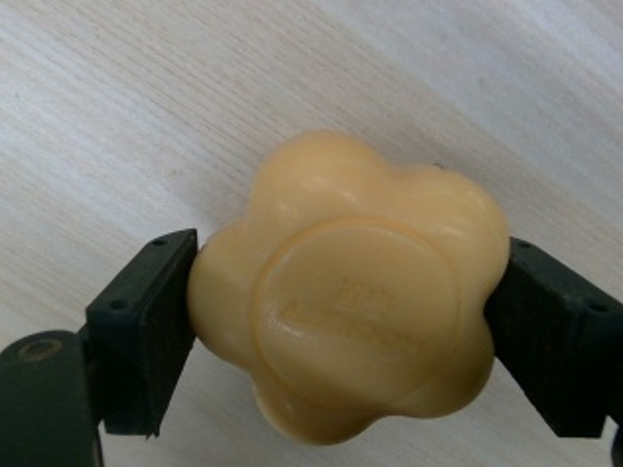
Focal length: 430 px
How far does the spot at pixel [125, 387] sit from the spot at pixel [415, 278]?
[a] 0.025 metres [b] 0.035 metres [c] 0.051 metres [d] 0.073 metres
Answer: [c]
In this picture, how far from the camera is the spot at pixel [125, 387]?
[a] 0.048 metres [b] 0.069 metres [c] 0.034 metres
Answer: [b]
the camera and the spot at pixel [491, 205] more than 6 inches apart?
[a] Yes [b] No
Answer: [b]
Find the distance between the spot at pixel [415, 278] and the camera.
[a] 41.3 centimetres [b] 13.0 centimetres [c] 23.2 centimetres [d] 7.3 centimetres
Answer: [d]
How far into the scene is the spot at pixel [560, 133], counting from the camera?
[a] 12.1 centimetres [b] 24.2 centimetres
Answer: [a]
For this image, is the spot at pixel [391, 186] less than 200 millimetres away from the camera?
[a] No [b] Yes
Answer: [b]
